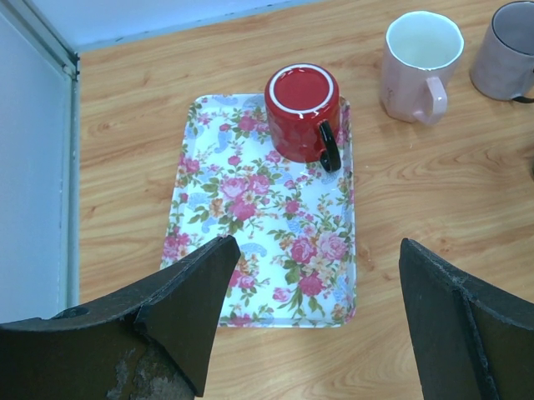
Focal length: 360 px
Q: Sideways move to line up with the floral tray near 249,208, please.
A: left 80 mm
Q: how much further forward from the fingertips to the floral tray near 249,208
A: about 185 mm
